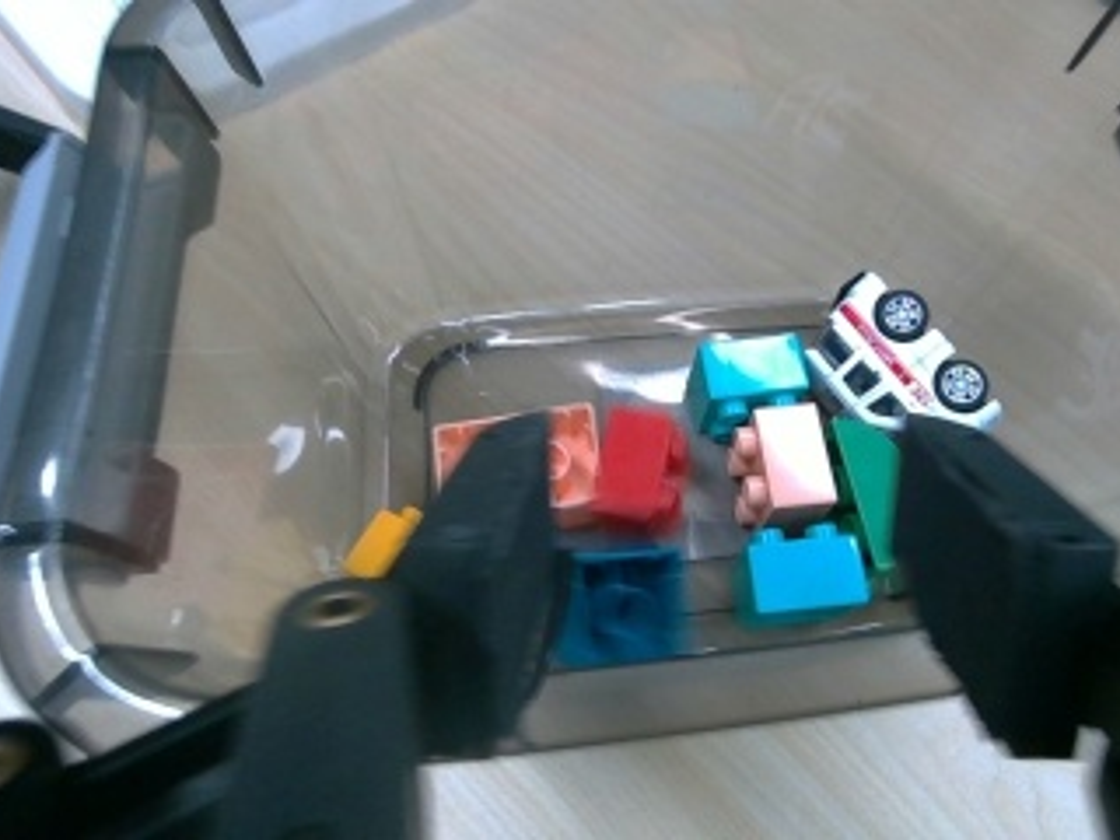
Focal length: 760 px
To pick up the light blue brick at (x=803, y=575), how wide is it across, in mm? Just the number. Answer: 21
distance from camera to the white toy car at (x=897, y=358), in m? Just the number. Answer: 0.231
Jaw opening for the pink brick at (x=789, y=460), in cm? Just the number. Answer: 3.0
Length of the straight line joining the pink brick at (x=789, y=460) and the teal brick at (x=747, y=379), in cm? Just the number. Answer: 2.8
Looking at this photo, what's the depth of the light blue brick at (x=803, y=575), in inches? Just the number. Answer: 8.1
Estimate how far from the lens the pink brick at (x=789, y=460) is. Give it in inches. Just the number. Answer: 8.8
